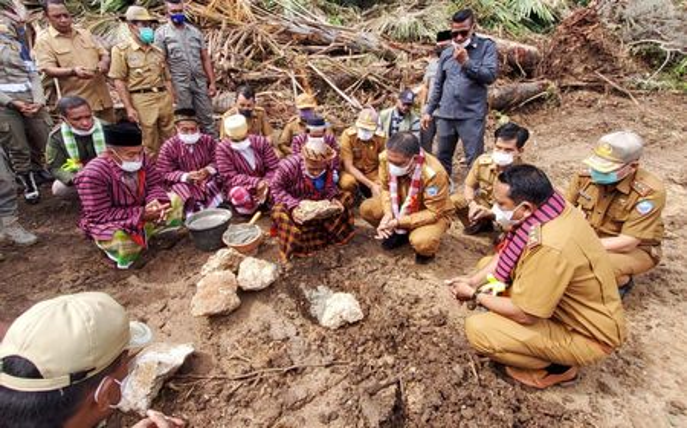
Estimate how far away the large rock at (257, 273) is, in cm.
346.5
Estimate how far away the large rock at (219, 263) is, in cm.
362.3
